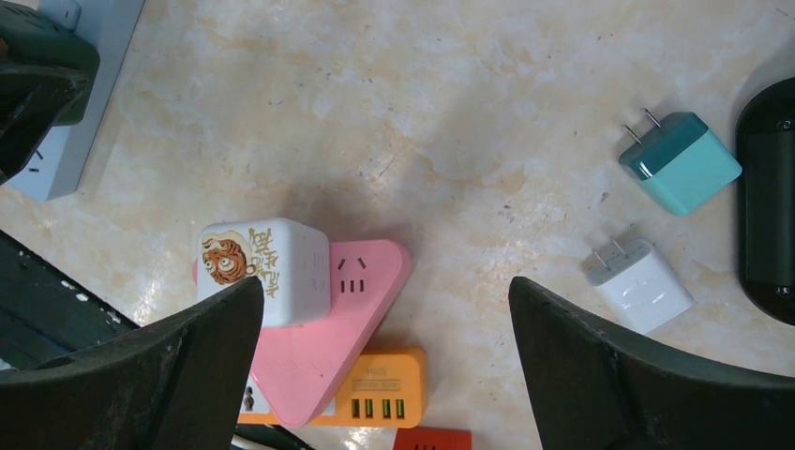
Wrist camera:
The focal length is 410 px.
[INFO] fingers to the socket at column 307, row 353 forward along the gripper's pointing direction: 2.4cm
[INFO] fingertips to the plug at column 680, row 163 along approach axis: 8.6cm
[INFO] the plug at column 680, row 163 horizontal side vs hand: right
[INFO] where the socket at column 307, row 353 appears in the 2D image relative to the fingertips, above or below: below
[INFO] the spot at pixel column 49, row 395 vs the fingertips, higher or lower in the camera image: lower
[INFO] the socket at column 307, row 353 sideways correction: 5.3cm left
